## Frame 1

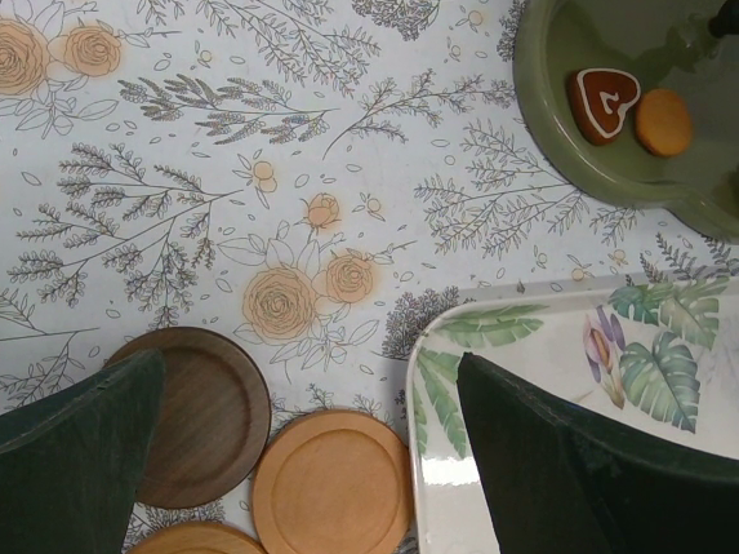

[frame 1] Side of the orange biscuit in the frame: right.
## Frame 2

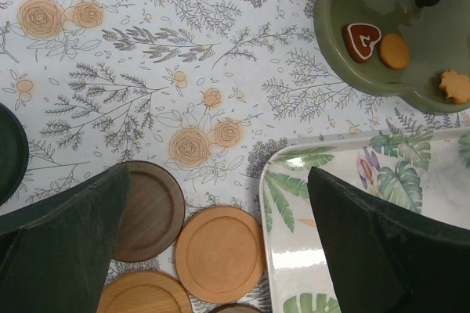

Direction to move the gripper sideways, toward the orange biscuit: right.
